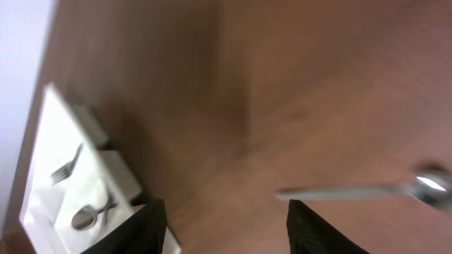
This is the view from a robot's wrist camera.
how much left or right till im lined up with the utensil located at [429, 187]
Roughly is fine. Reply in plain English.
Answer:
The lateral shift required before the jaws line up with the utensil located at [429, 187] is 6 in right.
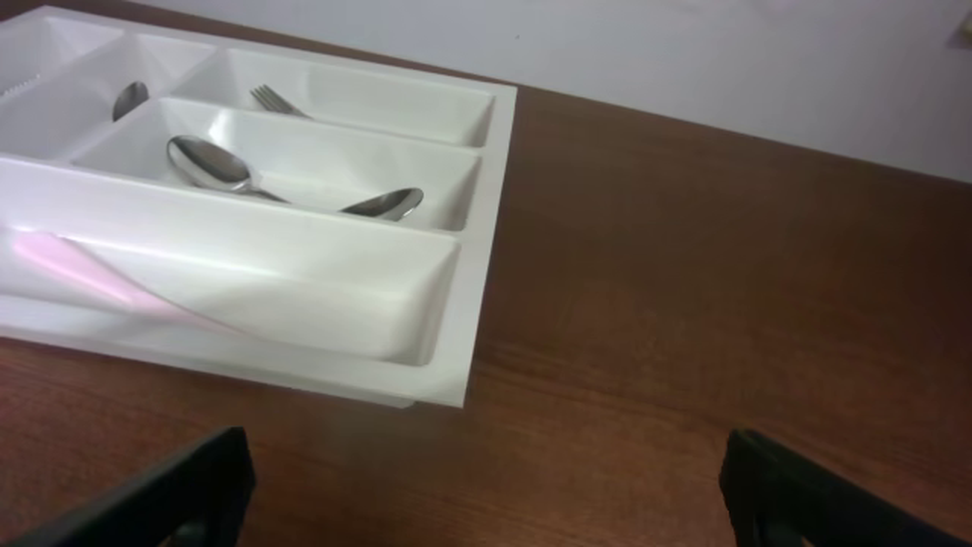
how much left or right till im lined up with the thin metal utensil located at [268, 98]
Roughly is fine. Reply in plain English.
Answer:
The lateral shift required before the jaws line up with the thin metal utensil located at [268, 98] is 8 in left.
